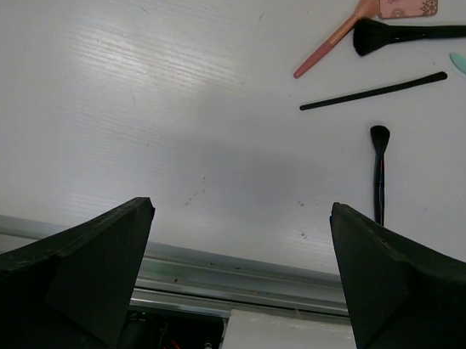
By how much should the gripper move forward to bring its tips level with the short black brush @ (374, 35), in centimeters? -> 26.2 centimeters.
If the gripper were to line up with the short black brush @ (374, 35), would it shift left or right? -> Right.
